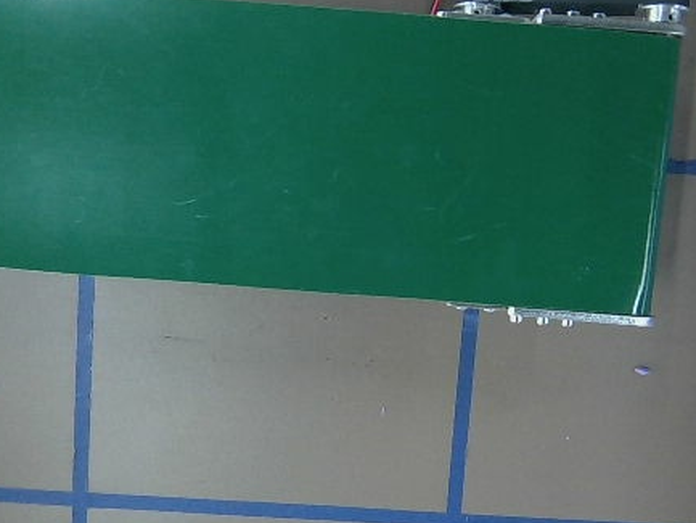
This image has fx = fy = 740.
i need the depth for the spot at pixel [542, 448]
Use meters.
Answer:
0.481
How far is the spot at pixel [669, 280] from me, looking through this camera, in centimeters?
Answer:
46.8
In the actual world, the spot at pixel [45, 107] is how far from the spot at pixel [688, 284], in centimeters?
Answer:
39.5
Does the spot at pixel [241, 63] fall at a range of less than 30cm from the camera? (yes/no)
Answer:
No.
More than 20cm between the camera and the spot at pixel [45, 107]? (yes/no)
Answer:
Yes.
